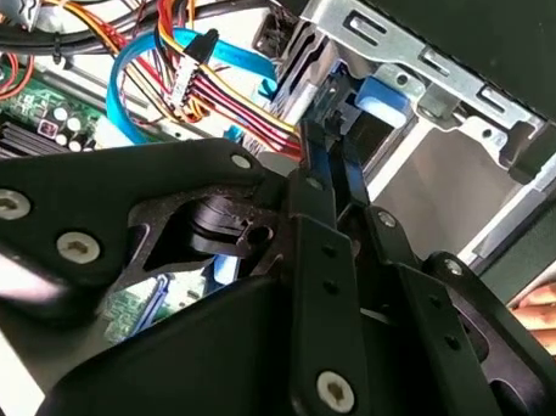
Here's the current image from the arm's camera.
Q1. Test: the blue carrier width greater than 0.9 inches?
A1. No

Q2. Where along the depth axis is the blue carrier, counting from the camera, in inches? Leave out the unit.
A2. 5.9

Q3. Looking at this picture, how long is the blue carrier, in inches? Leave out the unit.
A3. 0.7

